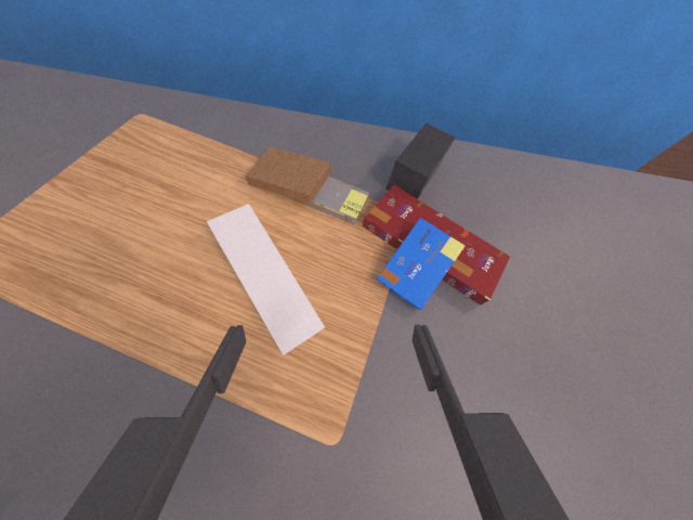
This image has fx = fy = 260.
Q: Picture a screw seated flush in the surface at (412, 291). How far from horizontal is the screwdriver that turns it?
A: 70°.
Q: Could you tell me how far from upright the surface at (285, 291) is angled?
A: 81°.
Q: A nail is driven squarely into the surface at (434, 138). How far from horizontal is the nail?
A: 90°.
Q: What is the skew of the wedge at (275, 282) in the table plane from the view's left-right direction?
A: 55°.
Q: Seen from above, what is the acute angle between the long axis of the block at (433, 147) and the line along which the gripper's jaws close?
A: 57°.
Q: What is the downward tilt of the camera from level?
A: 62°.
